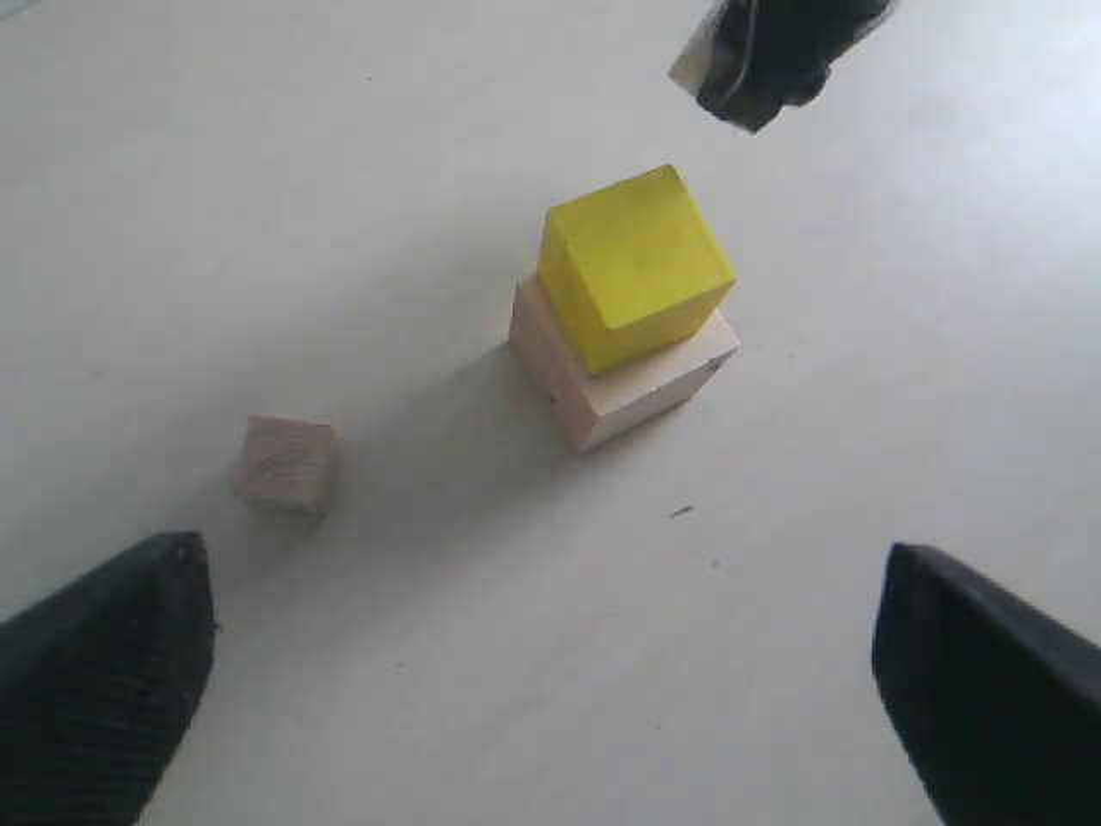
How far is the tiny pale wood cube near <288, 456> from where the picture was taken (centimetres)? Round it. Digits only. 41
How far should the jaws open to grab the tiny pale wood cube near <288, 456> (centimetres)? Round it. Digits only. 4
